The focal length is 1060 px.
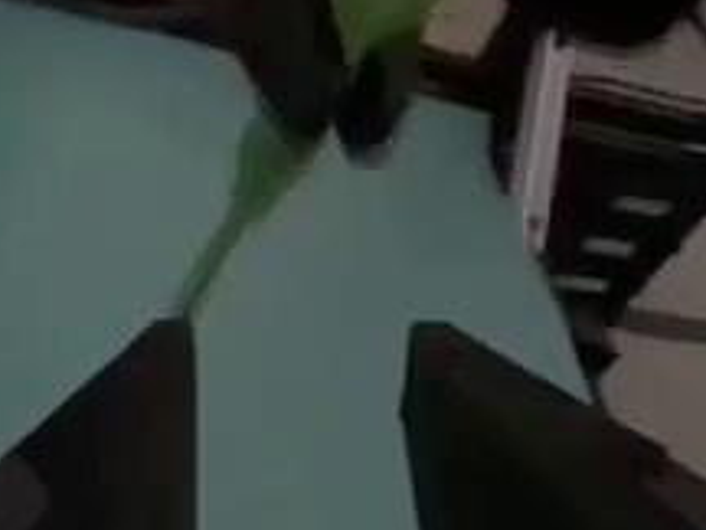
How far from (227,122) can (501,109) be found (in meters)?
0.21

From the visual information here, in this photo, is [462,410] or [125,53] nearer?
[462,410]

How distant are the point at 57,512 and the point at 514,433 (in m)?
0.04

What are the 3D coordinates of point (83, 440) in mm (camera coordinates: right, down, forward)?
(-20, 13, 77)

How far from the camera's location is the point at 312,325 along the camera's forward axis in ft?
1.84

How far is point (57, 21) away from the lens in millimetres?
648

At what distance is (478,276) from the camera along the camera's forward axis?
25.55 inches

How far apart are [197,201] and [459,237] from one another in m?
0.17

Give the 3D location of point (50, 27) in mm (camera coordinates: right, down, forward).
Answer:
(-190, -149, 639)

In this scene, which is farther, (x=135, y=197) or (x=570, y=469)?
(x=135, y=197)

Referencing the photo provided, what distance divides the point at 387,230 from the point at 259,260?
0.10m

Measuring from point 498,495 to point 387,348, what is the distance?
0.49 m

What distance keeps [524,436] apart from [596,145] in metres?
0.76

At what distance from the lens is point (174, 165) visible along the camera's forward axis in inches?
23.63

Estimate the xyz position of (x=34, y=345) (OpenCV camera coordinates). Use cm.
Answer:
(-14.7, 3.7, 47.6)

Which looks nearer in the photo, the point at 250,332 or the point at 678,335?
the point at 250,332

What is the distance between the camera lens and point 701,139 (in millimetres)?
873

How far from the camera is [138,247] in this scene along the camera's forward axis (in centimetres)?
54.5

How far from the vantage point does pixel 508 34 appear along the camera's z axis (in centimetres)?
74.5

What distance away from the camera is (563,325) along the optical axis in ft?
2.13

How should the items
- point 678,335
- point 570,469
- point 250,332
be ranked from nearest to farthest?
1. point 570,469
2. point 250,332
3. point 678,335

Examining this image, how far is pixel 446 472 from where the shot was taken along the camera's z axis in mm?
97

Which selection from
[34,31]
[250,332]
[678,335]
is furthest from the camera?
[678,335]
